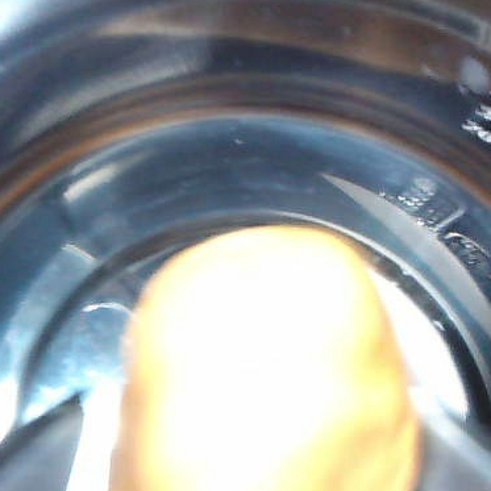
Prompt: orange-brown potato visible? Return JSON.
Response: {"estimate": true}

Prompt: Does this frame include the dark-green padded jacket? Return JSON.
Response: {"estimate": false}

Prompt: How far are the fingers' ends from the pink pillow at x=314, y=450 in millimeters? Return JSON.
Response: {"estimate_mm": null}

